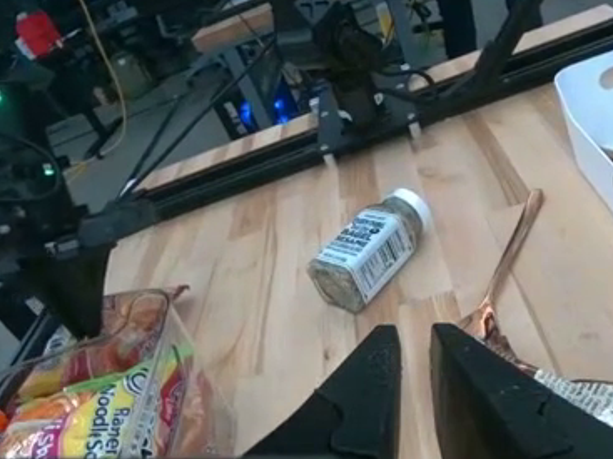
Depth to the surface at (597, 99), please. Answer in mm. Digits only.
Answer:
433
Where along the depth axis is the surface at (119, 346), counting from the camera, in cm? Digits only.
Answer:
32.3
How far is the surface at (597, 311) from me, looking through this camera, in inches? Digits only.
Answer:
12.8
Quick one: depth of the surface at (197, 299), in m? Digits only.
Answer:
0.539
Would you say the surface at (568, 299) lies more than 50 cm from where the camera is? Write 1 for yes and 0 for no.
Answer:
0
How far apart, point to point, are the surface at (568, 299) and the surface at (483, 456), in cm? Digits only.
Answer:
31.2
